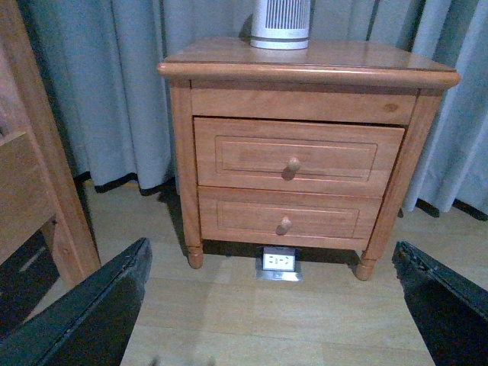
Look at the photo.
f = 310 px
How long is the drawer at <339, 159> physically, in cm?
35.8

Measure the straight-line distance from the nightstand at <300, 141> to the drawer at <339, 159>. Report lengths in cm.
7.9

